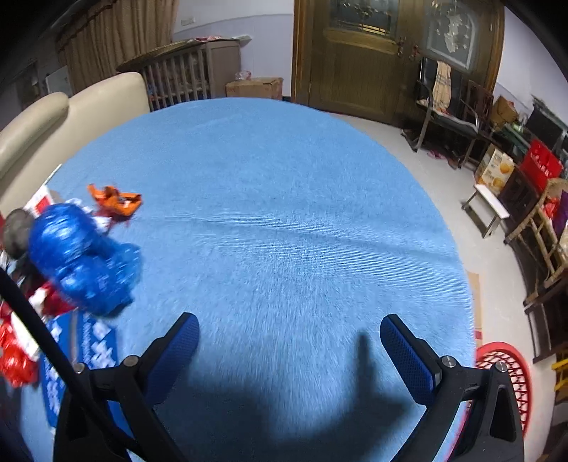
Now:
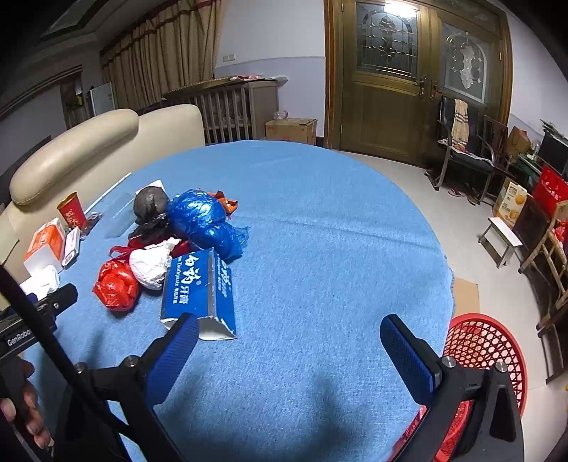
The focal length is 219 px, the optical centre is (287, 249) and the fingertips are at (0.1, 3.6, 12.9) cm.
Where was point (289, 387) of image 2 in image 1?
out of view
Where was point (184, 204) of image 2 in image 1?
[37, 238]
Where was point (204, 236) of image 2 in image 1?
[64, 287]
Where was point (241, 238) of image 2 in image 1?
[123, 275]
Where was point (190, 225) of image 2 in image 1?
[49, 270]
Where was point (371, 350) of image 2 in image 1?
out of view
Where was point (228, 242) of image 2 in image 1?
[95, 294]
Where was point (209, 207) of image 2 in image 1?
[67, 236]
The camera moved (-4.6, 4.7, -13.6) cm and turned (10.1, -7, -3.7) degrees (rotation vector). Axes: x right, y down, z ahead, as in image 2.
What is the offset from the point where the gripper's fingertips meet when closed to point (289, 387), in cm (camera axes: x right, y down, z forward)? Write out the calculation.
In image 1: out of view, so can't triangulate
Depth ≈ 15.8 cm
Right of the camera ≈ 0.2 cm
Down from the camera ≈ 11.6 cm
From the fingertips = (right, down, depth) - fingertips = (0.2, 11.6, 15.8) - (0.1, 3.6, 12.9) = (0.1, 8.0, 2.9) cm
Between the fingers? no
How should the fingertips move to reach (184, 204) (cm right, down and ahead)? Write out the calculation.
In image 1: (37, 238)
Lens distortion: too large to triangulate
Depth ≈ 23.3 cm
Right of the camera ≈ -12.2 cm
Down from the camera ≈ -5.3 cm
From the fingertips = (right, down, depth) - fingertips = (-12.2, -5.3, 23.3) - (0.1, 3.6, 12.9) = (-12.3, -8.9, 10.4) cm
Between the fingers? no
